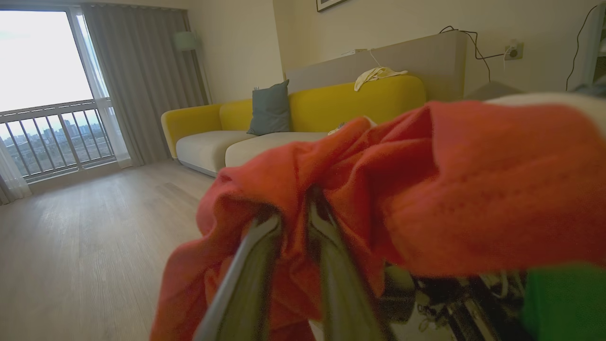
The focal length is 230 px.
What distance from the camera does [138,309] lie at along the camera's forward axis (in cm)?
80.5

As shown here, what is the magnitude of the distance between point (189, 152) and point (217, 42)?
1.755 metres

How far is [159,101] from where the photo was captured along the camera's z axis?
329.0 cm

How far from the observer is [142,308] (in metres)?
0.810

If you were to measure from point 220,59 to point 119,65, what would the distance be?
1.273m

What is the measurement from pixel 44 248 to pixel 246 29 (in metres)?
2.630

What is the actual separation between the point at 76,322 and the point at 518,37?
2.405m

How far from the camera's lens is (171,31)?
3316mm

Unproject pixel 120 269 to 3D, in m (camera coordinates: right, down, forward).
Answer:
(-0.831, 0.487, 1.043)

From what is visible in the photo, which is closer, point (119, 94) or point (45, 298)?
point (45, 298)

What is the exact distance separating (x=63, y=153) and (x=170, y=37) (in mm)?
2067

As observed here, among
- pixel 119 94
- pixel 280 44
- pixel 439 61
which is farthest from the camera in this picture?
pixel 119 94

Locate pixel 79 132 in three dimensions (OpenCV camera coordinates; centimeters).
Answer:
(-275.4, -39.2, 279.6)

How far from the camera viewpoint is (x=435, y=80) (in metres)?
1.391

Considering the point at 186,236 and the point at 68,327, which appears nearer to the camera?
the point at 68,327

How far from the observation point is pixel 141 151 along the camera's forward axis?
10.382 feet

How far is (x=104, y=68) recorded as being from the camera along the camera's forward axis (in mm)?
2803

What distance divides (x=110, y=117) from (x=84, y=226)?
2.031 meters

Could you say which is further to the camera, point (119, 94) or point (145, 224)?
point (119, 94)

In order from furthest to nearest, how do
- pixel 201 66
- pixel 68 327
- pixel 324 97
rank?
pixel 201 66 > pixel 324 97 > pixel 68 327

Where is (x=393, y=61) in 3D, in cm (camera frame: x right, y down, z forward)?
(62.6, -69.0, 155.3)

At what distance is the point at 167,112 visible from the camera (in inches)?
104.46

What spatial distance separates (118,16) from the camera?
2.850m
